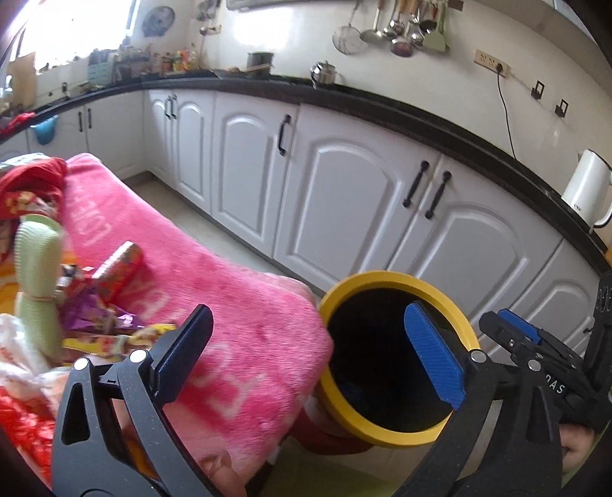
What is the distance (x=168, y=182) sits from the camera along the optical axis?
1.236 metres

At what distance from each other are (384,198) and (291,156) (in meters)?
0.302

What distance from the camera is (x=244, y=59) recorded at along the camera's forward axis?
1159mm

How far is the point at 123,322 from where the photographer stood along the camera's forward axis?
152 mm

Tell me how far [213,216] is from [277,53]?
102.1cm

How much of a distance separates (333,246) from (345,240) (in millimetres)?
49

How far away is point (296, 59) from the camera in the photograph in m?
1.012

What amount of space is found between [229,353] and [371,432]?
164 mm

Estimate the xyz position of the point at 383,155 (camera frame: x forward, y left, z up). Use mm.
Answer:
(522, -187, 215)

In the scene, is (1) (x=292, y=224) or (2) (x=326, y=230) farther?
(1) (x=292, y=224)

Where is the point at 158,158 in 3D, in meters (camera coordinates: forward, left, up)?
(1.188, 0.915, 0.532)

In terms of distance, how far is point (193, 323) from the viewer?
9.1cm

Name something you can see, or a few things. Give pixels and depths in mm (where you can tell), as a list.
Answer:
- pink blanket (237, 329): 201 mm
- white bag (15, 352)

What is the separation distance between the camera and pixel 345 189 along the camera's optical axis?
624mm

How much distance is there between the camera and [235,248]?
3.522 feet

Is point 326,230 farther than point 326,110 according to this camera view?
Yes

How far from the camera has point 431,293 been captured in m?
0.352

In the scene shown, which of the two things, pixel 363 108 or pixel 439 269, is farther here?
pixel 439 269
